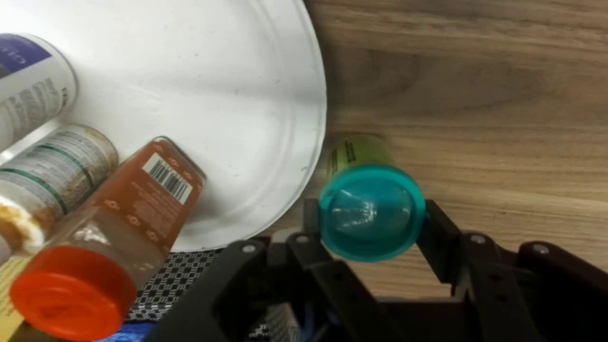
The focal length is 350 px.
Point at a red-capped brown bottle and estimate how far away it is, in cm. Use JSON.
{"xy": [159, 190], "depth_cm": 19.0}
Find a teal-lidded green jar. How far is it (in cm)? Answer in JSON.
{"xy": [360, 151], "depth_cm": 17.6}
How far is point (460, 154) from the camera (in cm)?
21.7
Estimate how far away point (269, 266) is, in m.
0.117
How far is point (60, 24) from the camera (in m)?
0.184
